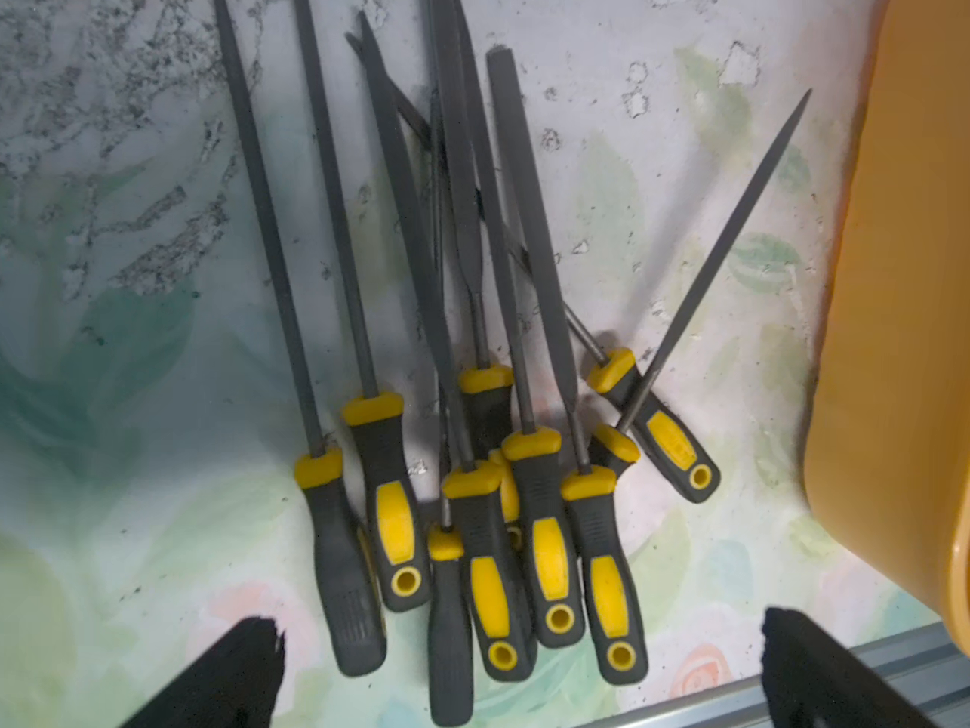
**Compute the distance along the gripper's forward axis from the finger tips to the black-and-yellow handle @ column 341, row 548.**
About 35mm.

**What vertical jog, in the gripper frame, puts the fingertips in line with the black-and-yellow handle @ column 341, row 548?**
Down 25mm.

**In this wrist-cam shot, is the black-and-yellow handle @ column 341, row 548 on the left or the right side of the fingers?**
Left.

